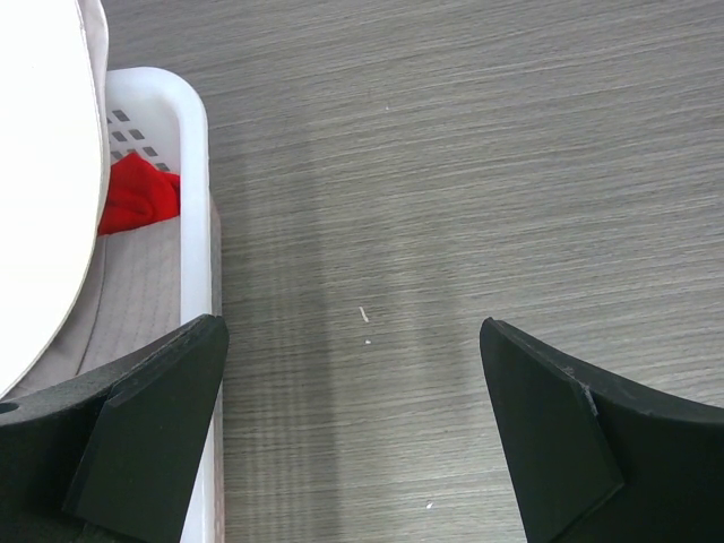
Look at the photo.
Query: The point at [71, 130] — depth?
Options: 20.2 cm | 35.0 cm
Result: 20.2 cm
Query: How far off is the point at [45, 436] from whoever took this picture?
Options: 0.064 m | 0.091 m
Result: 0.064 m
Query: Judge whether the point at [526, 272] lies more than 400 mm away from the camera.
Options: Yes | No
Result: No
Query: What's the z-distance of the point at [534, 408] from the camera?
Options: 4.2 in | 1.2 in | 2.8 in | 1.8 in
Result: 4.2 in
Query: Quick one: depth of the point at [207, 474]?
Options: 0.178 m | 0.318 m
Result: 0.178 m
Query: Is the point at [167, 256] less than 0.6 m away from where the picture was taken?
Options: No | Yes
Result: Yes
